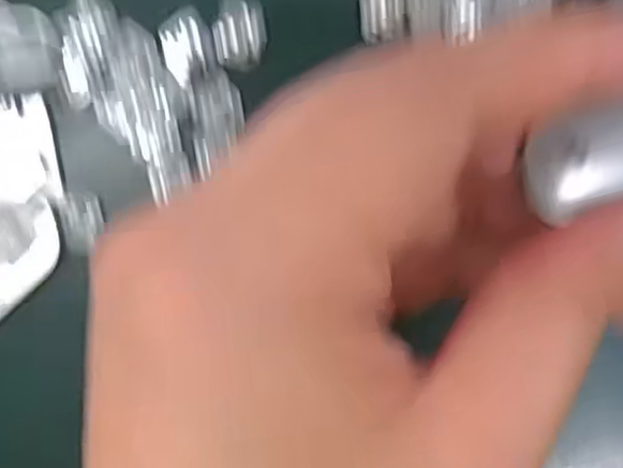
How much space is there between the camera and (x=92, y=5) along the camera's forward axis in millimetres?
178

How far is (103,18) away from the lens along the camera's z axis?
17.9 cm

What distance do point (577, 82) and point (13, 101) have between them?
0.412 feet

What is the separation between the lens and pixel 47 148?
0.604 ft

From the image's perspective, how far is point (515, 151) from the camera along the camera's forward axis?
0.407 feet

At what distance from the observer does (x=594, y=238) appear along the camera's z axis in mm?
120

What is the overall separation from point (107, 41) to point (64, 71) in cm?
1.2

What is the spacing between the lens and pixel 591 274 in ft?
0.39

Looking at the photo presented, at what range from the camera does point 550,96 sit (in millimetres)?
113

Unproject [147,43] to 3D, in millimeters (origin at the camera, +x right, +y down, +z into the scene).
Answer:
(-38, -44, 182)

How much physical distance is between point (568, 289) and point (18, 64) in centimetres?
12.9

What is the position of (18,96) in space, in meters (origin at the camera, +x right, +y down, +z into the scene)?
(-0.067, -0.032, 0.181)

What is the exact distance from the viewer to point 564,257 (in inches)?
4.71

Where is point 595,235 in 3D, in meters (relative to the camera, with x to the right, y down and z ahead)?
(0.040, 0.000, 0.120)

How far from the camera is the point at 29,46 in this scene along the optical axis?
0.589 feet

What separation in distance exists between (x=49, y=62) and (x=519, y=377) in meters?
0.12

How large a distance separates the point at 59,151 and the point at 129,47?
29 millimetres

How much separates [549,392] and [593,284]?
0.055ft
